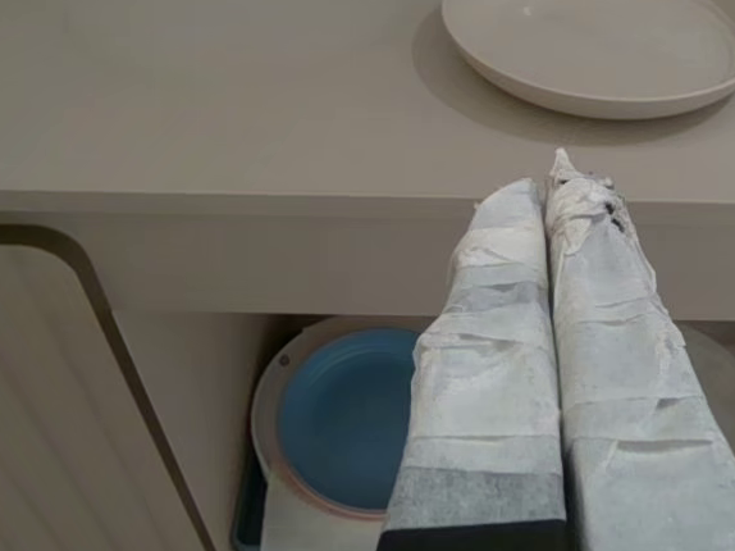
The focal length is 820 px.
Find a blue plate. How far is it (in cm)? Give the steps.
Position in the image: (345, 409)
Edge pixels: (334, 503), (353, 333)
Span in the image = √((353 − 334)² + (503 − 333)²) = 171 px
Actual span ≈ 16.9 cm
Distance from the camera = focal length × actual span ÷ span in the image = 820 × 16.9 ÷ 171 = 81.0 cm
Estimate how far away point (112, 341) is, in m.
0.481
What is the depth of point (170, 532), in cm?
63.0
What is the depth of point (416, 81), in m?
0.474
